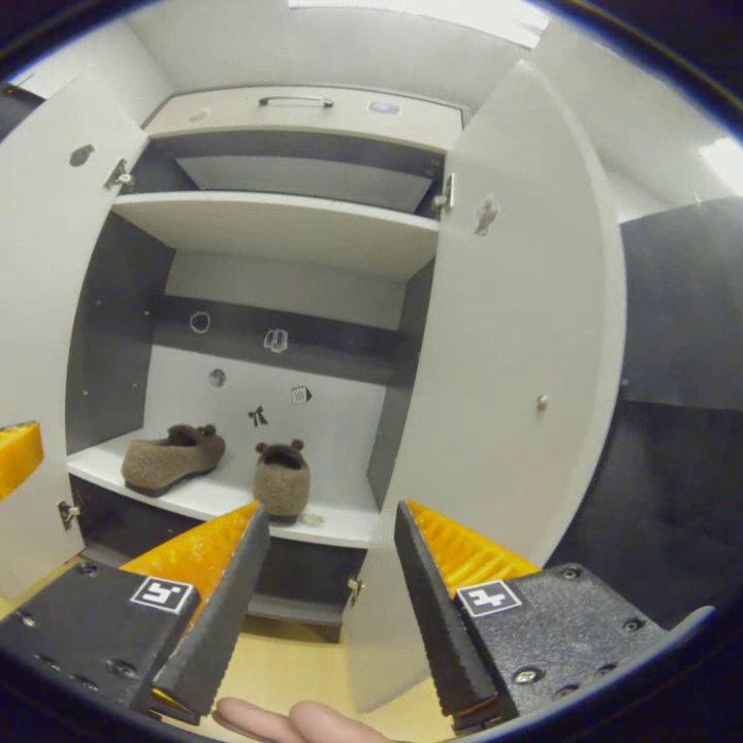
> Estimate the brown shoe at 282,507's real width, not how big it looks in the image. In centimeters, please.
About 7.0 cm.
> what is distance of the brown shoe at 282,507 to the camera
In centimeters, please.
About 38.8 cm.
